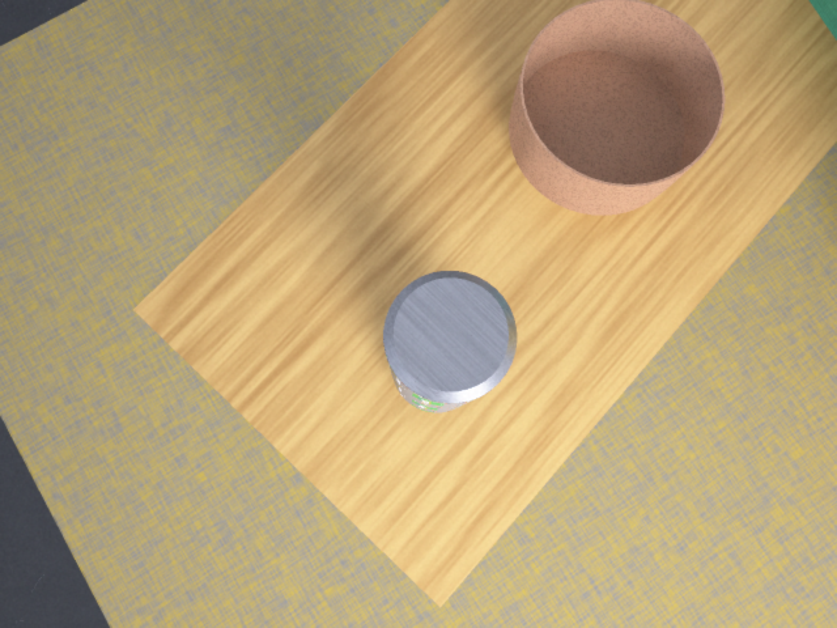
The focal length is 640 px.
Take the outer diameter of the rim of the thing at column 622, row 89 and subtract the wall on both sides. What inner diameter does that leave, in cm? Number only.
11.3
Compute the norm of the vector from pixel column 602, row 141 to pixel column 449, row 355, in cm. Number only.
22.7
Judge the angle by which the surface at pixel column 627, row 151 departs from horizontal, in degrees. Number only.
0
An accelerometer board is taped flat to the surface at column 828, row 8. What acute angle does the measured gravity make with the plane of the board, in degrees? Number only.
0
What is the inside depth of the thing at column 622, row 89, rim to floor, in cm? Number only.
4.8
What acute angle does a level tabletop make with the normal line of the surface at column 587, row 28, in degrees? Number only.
1
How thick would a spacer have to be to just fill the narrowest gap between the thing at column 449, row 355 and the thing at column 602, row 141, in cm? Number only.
9.9
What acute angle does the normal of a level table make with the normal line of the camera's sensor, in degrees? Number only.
10
